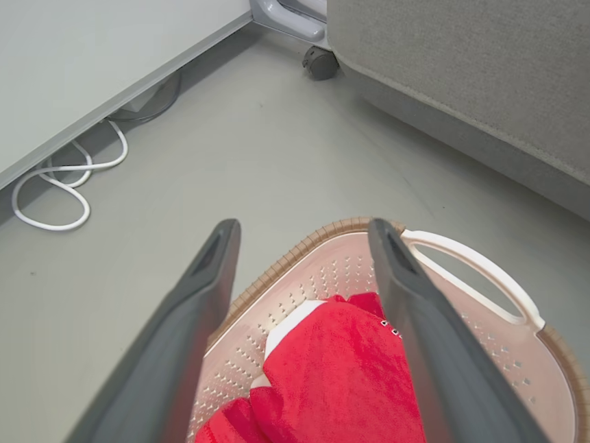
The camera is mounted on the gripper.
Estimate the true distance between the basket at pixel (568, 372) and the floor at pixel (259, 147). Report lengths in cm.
47.4

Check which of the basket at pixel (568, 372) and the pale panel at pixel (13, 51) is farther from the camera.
pale panel

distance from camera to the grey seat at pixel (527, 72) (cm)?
28.5

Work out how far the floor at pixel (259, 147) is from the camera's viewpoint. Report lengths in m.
0.552

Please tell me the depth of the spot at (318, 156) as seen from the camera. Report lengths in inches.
20.9

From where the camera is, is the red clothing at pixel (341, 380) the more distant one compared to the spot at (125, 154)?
no

